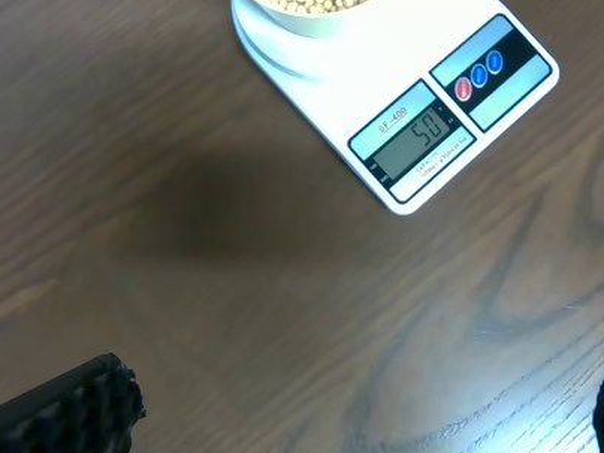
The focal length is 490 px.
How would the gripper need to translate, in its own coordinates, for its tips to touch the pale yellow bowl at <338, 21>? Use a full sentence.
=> The move that takes the tool tip to the pale yellow bowl at <338, 21>, in its own frame, is 18 millimetres left, 52 millimetres up and 226 millimetres forward.
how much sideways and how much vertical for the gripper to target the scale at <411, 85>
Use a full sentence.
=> In its own frame, the gripper should go toward the scale at <411, 85> by 27 millimetres right and 10 millimetres up.
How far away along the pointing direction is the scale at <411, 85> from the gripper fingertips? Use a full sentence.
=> Projected onto the approach axis, the distance from the fingertips to the scale at <411, 85> comes to 255 millimetres.
